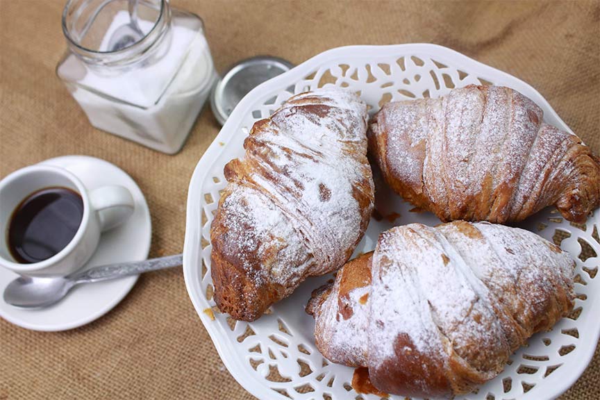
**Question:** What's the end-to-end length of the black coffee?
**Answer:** around 5.6 centimetres

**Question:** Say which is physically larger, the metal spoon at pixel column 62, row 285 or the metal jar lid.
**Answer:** Probably the metal spoon.

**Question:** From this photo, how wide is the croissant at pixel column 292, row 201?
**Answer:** Around 8.2 centimetres across.

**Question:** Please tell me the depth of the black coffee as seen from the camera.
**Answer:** Close to 53.9 centimetres.

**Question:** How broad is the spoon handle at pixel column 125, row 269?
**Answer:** Roughly 0.8 centimetres.

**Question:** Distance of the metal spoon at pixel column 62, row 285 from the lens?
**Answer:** That's 53.7 centimetres.

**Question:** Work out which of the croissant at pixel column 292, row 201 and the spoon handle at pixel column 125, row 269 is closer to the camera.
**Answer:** Going with the croissant.

